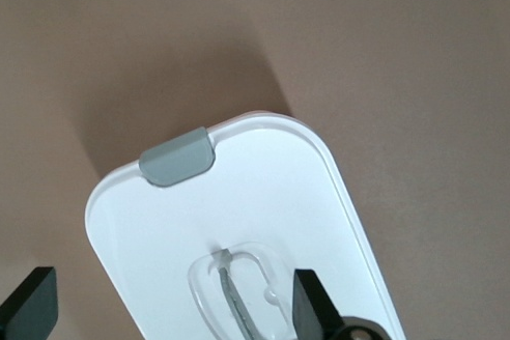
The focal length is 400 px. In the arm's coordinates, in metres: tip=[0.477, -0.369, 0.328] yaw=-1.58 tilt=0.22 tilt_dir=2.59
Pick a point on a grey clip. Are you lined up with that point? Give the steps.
Grey clip: pixel (183, 157)
Going straight down, the gripper lands at: (211, 156)
Gap right in the image ≈ -0.023 m
Gap up in the image ≈ 0.000 m
Image right, in the arm's axes = (cos(yaw), sin(yaw)) = (cos(-1.58), sin(-1.58)) = (-0.009, -1.000)
Image up, in the arm's axes = (-sin(yaw), cos(yaw)) = (1.000, -0.009)
Move = gap right × image right + gap up × image up = -0.023 × (-0.009, -1.000) + 0.000 × (1.000, -0.009) = (0.000, 0.023) m
Target = tip + move = (0.477, -0.369) + (0.000, 0.023) = (0.477, -0.346) m
Length of the move = √(0.000² + 0.023²) = 0.023 m
Lined up (within 0.02 m)? 0.023 ≥ 0.02, so no
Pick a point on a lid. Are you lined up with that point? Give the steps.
Lid: pixel (200, 248)
Going straight down, the gripper lands at: (211, 156)
Gap right in the image ≈ -0.011 m
Gap up in the image ≈ -0.089 m
Image right, in the arm's axes = (cos(yaw), sin(yaw)) = (cos(-1.58), sin(-1.58)) = (-0.009, -1.000)
Image up, in the arm's axes = (-sin(yaw), cos(yaw)) = (1.000, -0.009)
Move = gap right × image right + gap up × image up = -0.011 × (-0.009, -1.000) + (-0.089) × (1.000, -0.009) = (-0.089, 0.012) m
Target = tip + move = (0.477, -0.369) + (-0.089, 0.012) = (0.388, -0.357) m
Length of the move = √((-0.089)² + 0.012²) = 0.090 m
Lined up (within 0.02 m)? 0.090 ≥ 0.02, so no
